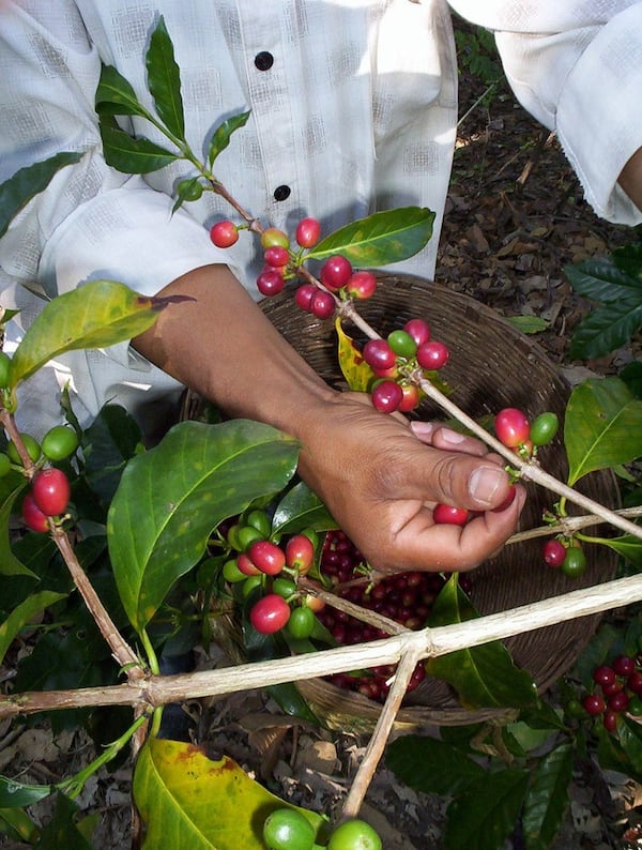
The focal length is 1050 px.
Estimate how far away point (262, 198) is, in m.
0.74
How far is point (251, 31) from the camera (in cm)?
65.6
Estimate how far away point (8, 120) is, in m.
0.62
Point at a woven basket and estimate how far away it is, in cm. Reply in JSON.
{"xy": [479, 393], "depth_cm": 78.9}
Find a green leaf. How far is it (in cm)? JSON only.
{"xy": [186, 501], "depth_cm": 45.8}
